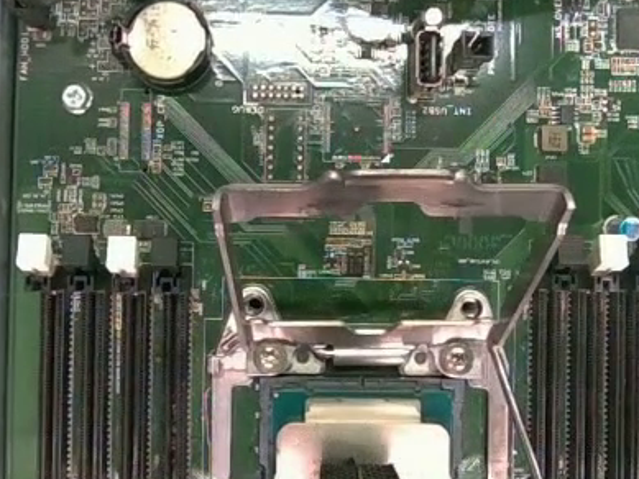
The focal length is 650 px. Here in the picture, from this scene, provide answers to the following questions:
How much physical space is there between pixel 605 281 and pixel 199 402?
0.352 feet

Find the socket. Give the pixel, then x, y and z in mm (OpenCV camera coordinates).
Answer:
[232, 448], at (-22, 53, 164)

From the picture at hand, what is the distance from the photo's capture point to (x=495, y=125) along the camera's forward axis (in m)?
0.17

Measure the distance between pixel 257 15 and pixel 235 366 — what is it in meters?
0.09

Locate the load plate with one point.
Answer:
(391, 184)

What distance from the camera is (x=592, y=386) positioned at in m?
0.17

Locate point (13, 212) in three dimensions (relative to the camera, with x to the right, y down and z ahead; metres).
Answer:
(-0.079, -0.007, 0.167)

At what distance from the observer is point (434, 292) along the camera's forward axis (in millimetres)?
169

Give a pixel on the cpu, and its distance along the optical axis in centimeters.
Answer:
[365, 419], 16.0 centimeters

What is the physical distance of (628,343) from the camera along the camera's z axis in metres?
0.17

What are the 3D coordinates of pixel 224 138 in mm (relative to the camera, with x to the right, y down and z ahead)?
(-25, -26, 169)

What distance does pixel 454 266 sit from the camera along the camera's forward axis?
0.554 feet

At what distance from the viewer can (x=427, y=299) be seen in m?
0.17

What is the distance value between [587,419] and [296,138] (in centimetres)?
10.4

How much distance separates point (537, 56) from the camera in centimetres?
17.1

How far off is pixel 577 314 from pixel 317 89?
0.09 m

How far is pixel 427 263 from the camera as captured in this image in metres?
0.17
